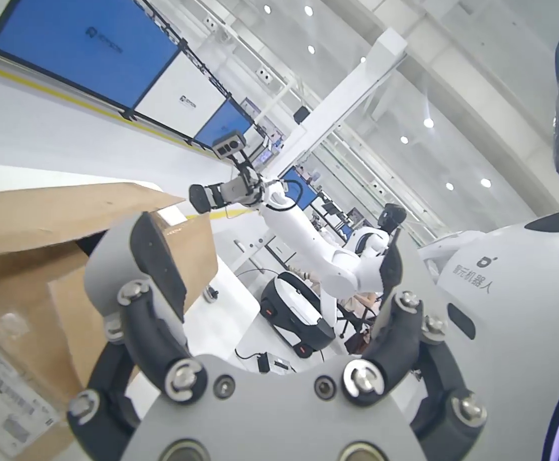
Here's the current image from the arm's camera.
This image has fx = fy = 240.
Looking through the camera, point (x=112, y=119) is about 97.1 inches away.
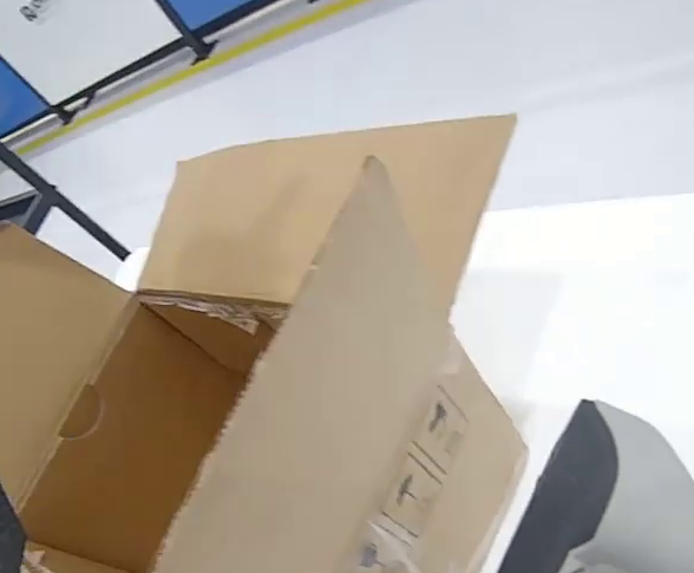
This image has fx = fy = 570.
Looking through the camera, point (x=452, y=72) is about 74.4 inches away.
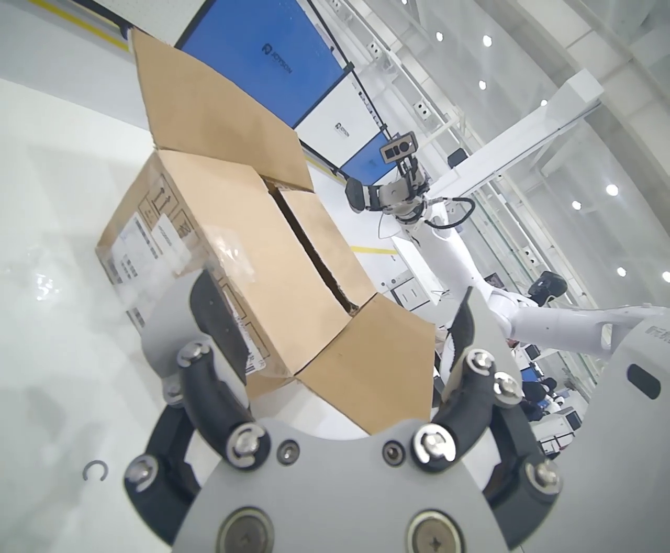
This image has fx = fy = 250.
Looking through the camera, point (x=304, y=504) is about 2.0 inches away.
